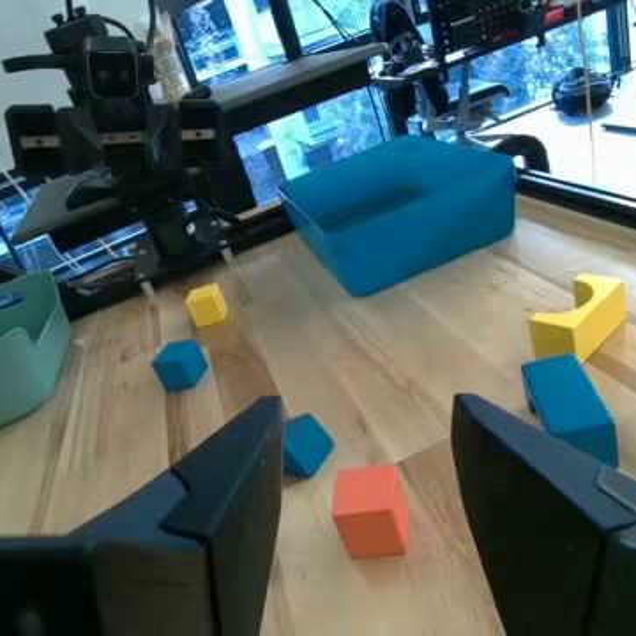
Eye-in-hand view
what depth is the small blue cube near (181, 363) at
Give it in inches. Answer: Roughly 18.0 inches.
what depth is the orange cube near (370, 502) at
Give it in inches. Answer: Roughly 10.4 inches.
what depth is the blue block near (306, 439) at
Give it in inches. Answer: Roughly 13.5 inches.
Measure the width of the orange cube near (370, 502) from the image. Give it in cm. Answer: Roughly 3.4 centimetres.
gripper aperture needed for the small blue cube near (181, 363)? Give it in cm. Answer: Roughly 3.9 centimetres.
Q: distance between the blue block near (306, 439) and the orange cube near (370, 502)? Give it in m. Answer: Roughly 0.084 metres.
